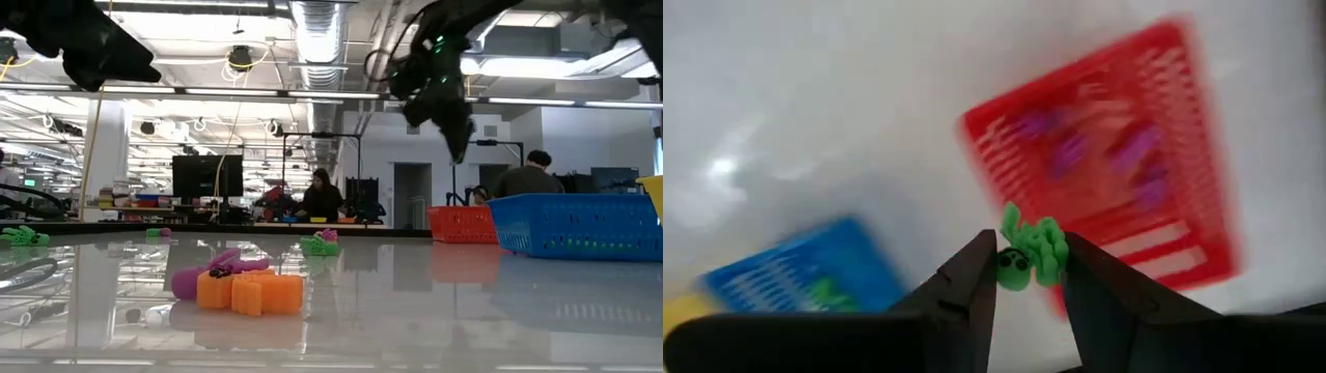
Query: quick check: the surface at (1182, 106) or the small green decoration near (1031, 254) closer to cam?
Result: the small green decoration near (1031, 254)
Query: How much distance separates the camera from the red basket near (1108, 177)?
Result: 7.9 in
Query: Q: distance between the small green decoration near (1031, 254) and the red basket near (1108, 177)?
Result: 4.4 in
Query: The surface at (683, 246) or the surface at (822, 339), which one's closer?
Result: the surface at (822, 339)
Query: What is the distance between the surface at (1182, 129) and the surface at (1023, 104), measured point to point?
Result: 3.5 in
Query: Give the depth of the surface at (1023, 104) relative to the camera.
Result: 7.6 in
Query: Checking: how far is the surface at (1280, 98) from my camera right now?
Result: 7.3 in
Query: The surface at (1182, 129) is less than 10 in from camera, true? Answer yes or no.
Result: yes
